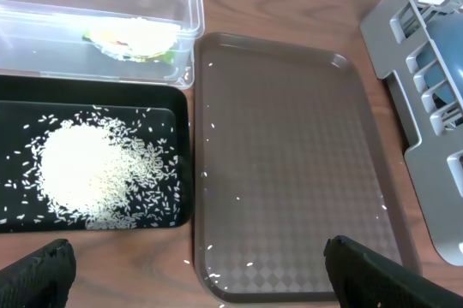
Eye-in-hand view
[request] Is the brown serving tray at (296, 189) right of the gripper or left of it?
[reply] right
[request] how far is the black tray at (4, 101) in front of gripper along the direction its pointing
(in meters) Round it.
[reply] 0.28
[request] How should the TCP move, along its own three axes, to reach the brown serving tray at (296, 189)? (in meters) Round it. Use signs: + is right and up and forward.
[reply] [0.14, -0.14, 0.25]
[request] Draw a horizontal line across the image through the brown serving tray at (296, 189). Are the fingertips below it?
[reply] yes
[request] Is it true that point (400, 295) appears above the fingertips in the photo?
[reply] no
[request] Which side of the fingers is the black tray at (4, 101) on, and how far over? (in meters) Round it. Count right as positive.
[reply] -0.25
